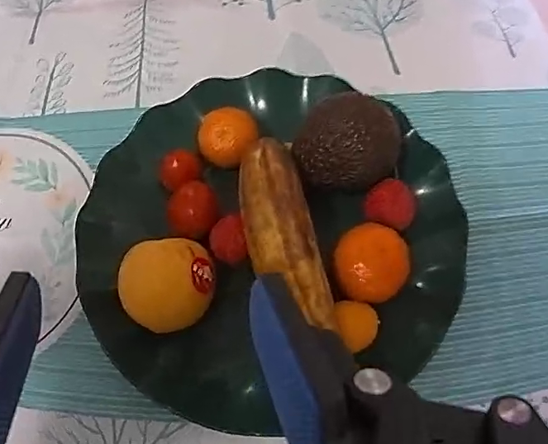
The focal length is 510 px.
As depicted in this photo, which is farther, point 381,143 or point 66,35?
point 66,35

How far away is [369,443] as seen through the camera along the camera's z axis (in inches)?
3.09

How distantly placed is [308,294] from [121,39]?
11.62 inches

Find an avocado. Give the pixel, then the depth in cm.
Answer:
(346, 138), 29.6 cm

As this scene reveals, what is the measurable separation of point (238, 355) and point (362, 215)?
116mm

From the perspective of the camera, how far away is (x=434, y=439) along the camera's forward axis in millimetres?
82

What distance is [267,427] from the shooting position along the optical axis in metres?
0.252

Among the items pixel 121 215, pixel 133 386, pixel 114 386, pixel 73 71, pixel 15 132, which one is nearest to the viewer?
pixel 133 386

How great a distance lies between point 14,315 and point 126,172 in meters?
0.238

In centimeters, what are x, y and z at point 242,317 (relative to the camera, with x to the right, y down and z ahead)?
(-1.7, 5.6, 29.6)

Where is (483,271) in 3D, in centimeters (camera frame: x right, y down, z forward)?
(14.1, 3.6, 31.7)

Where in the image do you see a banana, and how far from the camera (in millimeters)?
(284,229), 256 millimeters

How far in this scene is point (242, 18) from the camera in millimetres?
416

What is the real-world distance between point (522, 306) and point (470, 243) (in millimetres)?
58

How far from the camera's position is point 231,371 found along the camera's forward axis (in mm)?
275

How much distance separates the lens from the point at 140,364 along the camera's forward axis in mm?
267

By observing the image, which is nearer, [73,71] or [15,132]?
[15,132]

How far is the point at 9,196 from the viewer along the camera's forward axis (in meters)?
0.339

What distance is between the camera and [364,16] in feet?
1.367

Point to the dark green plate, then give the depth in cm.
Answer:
(111,196), 31.7 cm
